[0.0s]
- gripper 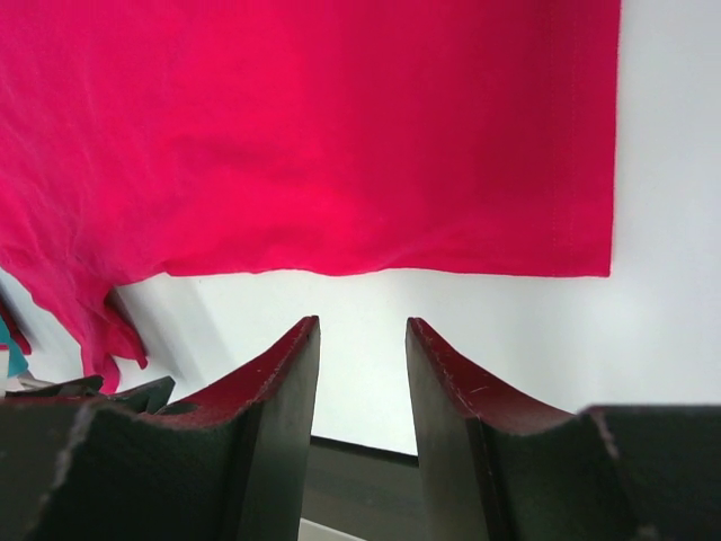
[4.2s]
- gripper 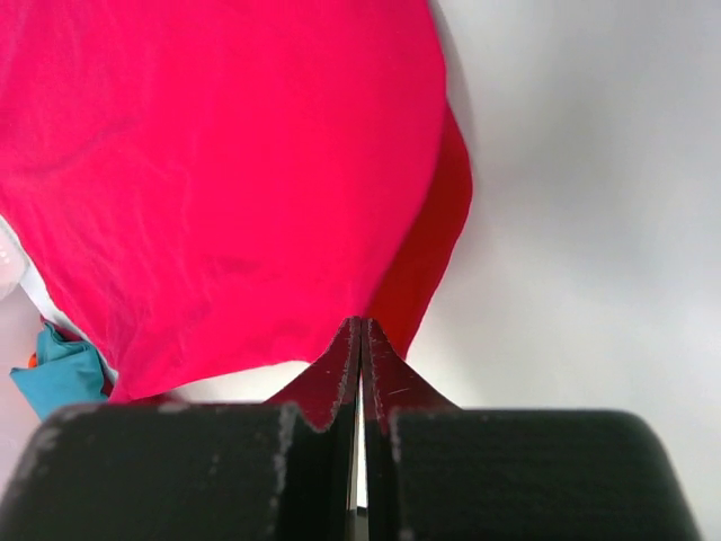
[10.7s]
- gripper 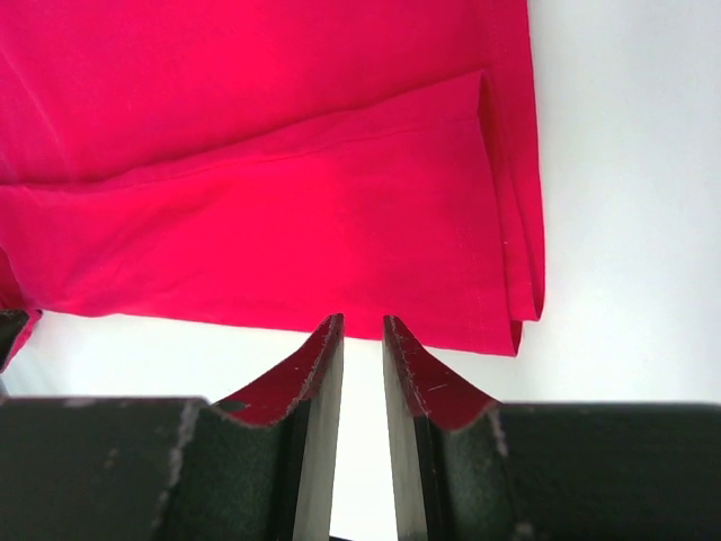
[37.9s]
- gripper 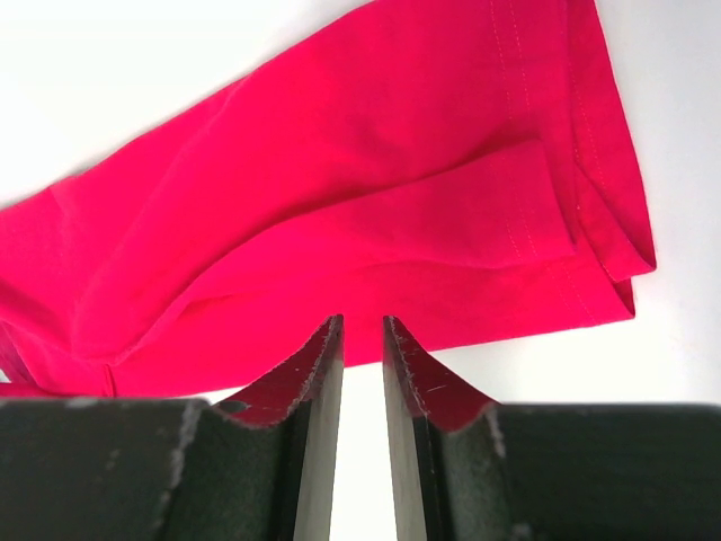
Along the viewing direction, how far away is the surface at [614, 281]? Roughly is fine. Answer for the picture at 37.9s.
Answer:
The surface at [614, 281] sits 7 inches from the camera.
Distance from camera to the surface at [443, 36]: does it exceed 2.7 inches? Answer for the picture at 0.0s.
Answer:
yes
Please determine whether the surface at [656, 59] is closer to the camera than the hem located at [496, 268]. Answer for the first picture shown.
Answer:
yes
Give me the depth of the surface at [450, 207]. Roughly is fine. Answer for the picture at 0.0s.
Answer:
The surface at [450, 207] has a depth from the camera of 8 inches.
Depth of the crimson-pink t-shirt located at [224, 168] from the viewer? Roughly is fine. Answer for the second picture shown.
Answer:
In camera coordinates, the crimson-pink t-shirt located at [224, 168] has a depth of 10 inches.
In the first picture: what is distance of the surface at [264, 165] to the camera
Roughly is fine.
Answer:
The camera depth at the surface at [264, 165] is 9 inches.
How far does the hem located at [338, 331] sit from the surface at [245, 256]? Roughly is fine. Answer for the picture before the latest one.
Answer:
The real-world distance between the surface at [245, 256] and the hem located at [338, 331] is approximately 7 inches.
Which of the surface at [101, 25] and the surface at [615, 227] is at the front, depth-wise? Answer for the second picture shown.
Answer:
Of the surface at [101, 25] and the surface at [615, 227], the camera is closer to the surface at [615, 227].
